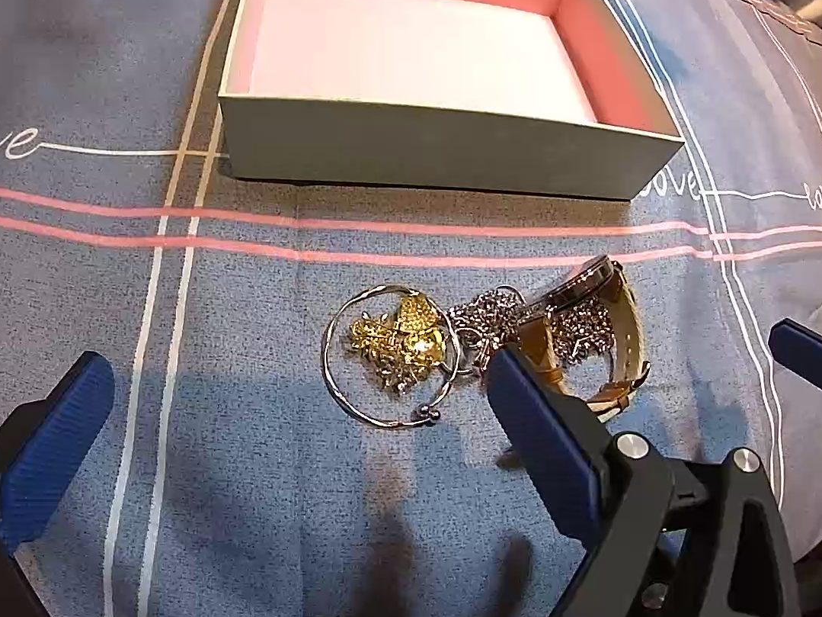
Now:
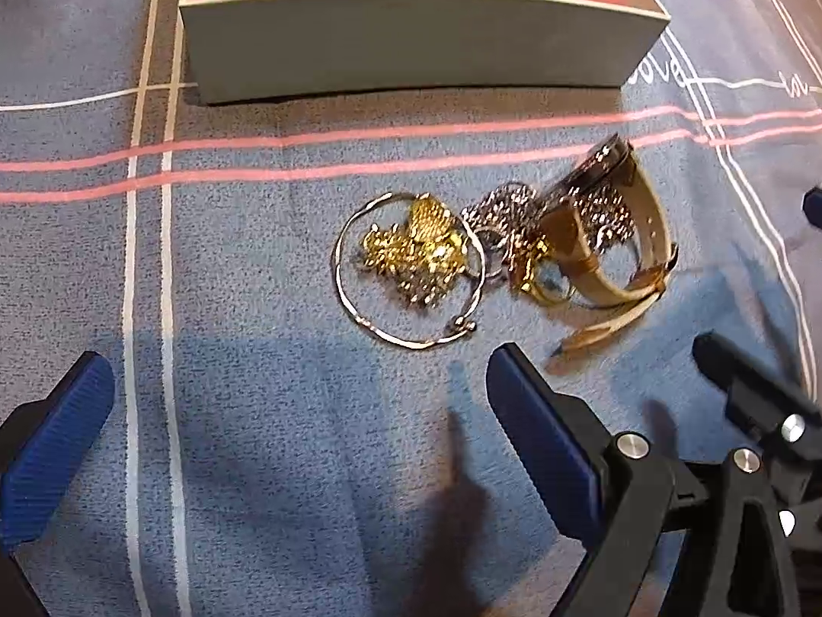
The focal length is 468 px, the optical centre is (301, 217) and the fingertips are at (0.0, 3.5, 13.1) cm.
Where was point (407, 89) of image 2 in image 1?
[420, 188]
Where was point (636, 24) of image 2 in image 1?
[650, 146]
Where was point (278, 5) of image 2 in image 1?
[309, 106]
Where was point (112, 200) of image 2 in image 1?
[141, 252]
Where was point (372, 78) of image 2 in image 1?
[390, 175]
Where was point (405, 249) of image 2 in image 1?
[389, 339]
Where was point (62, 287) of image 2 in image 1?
[87, 321]
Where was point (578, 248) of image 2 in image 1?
[546, 360]
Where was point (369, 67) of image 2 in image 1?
[387, 166]
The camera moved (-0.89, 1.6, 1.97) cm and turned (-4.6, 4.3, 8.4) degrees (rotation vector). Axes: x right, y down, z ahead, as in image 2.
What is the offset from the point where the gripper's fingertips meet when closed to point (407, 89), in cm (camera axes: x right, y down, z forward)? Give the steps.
Match in image 1: (420, 188)
Lens distortion: too large to triangulate
Depth by eye ≈ 17.9 cm
Right of the camera ≈ 4.2 cm
Down from the camera ≈ -5.1 cm
From the fingertips = (right, down, depth) - fingertips = (4.2, -5.1, 17.9) - (0.0, 3.5, 13.1) = (4.2, -8.6, 4.8) cm
If I closed now, would that point be between the fingertips? no
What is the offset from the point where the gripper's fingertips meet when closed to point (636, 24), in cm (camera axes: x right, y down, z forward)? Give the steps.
Match in image 1: (650, 146)
Lens distortion: too large to triangulate
Depth by eye ≈ 14.4 cm
Right of the camera ≈ 13.8 cm
Down from the camera ≈ -7.9 cm
From the fingertips = (right, down, depth) - fingertips = (13.8, -7.9, 14.4) - (0.0, 3.5, 13.1) = (13.8, -11.4, 1.3) cm
If I closed now, would that point be between the fingertips? no
